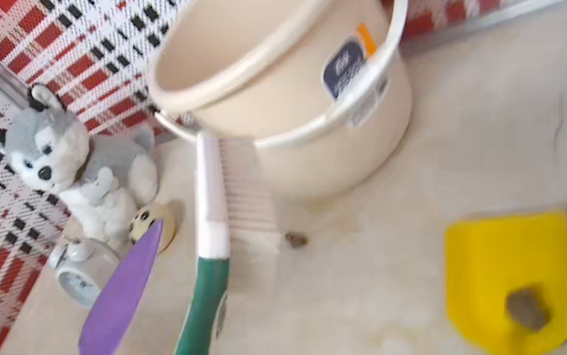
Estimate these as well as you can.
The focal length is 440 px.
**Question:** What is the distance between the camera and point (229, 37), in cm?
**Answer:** 49.3 centimetres

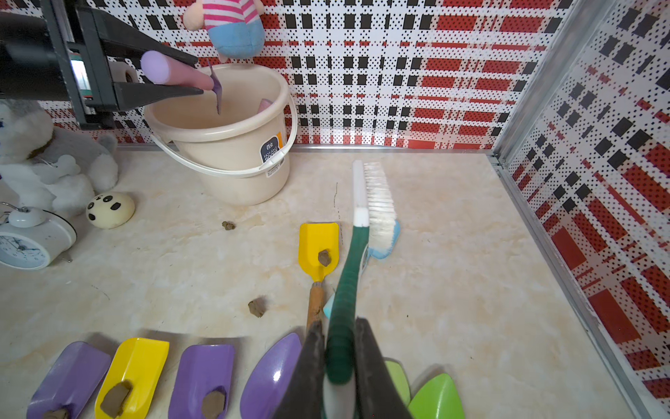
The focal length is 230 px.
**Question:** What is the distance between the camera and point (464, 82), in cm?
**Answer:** 50.7 centimetres

